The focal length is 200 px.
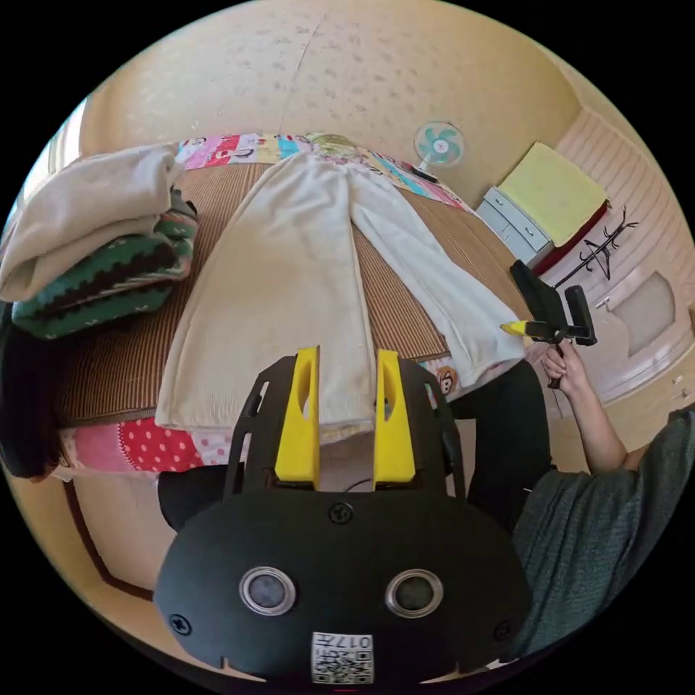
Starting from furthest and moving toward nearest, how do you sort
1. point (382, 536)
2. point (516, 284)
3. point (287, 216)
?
point (516, 284) → point (287, 216) → point (382, 536)

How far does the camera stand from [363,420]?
0.255m

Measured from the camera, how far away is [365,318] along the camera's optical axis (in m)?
0.322

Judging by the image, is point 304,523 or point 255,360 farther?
point 255,360

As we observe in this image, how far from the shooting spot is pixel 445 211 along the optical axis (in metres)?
0.823

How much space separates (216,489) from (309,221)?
53.4cm

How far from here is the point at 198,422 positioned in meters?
0.193

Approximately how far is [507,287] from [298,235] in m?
0.798

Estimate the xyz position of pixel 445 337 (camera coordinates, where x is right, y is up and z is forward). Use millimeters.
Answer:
(189, 35, 373)

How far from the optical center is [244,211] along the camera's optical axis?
1.222 feet

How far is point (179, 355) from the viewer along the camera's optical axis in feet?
0.684

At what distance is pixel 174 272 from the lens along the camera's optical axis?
162 millimetres

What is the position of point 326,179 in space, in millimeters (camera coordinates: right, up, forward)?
(-76, 587, 533)

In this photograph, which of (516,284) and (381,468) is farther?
(516,284)

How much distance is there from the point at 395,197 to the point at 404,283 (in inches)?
20.12

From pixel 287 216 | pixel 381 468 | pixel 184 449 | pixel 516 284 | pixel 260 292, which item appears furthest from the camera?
pixel 516 284

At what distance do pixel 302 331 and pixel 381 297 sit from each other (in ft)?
0.558

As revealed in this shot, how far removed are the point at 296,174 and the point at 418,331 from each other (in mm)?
643

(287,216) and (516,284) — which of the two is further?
(516,284)

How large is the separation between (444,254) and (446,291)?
185 mm

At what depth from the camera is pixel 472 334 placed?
39.4 cm

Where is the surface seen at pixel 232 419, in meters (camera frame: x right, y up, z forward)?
(-0.137, -0.076, 0.210)

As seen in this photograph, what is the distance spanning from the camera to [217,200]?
0.370 m
